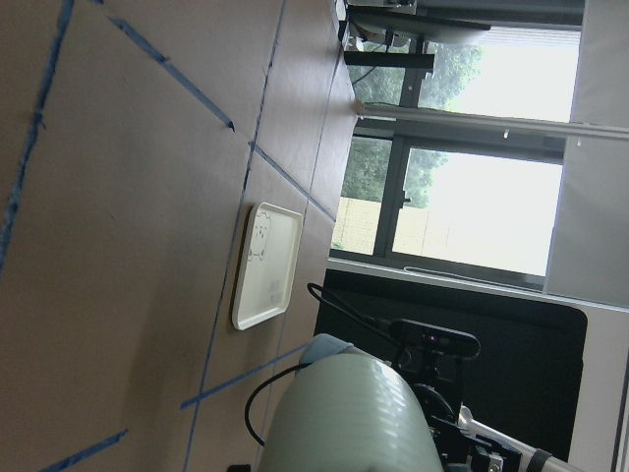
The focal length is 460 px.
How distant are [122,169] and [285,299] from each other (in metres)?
0.657

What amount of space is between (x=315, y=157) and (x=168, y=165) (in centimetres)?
64.8

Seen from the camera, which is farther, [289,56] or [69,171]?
[289,56]

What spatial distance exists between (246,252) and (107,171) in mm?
365

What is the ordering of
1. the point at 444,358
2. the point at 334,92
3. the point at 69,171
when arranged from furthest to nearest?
the point at 334,92, the point at 444,358, the point at 69,171

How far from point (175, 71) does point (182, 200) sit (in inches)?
5.64

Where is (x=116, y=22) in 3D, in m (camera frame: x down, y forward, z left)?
(-0.184, 0.388, 0.169)

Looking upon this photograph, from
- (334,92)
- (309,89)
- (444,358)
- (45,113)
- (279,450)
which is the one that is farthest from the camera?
(334,92)

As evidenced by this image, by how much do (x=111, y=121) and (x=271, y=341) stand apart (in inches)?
27.13

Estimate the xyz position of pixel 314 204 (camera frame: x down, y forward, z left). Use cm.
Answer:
(-9.0, 119.0, 0.0)

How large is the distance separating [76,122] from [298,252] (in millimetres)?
759

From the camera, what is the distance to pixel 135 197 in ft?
1.483

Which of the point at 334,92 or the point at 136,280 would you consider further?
the point at 334,92

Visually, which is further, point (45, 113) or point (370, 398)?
point (45, 113)

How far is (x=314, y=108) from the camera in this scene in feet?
3.416

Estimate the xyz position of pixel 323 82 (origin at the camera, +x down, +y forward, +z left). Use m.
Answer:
(-0.367, 1.071, -0.021)

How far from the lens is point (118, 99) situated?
0.406 m

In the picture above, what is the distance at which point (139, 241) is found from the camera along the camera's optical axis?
0.471 meters

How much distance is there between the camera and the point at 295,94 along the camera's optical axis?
2.891 feet

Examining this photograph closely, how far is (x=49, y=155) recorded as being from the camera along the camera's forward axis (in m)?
0.344

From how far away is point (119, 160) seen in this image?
1.379 ft

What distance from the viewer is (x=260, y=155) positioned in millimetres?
761

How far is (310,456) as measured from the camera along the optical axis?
0.381ft
